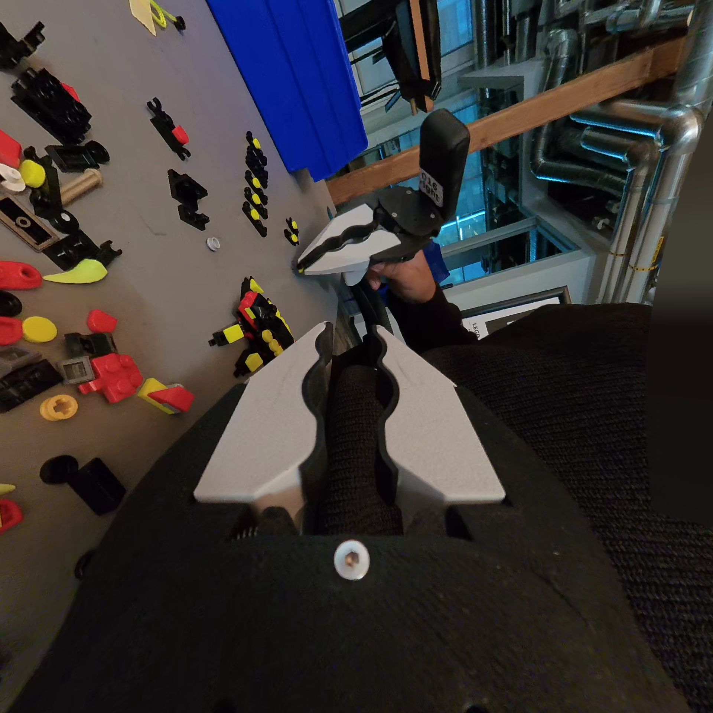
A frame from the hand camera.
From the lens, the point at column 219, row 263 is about one hundred eighty-nine millimetres away.
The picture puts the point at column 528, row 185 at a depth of three thousand seven hundred ninety-eight millimetres.
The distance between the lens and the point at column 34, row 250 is ninety-seven millimetres.
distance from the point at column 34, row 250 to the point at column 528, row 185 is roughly four thousand eight hundred forty-eight millimetres
